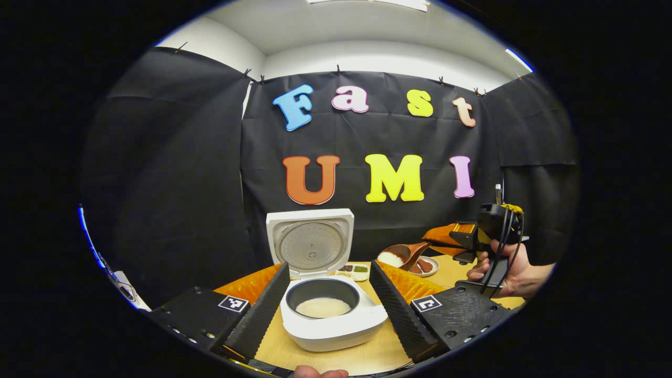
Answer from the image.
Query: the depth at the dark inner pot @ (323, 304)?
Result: ~40.8 cm
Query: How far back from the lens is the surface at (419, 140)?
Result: ~84.5 cm
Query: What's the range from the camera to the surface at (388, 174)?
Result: ~89.0 cm
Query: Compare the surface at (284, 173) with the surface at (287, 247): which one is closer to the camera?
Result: The surface at (287, 247)
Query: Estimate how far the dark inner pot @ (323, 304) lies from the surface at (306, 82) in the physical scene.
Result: ~129.3 cm
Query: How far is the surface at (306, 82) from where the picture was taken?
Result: ~86.2 cm
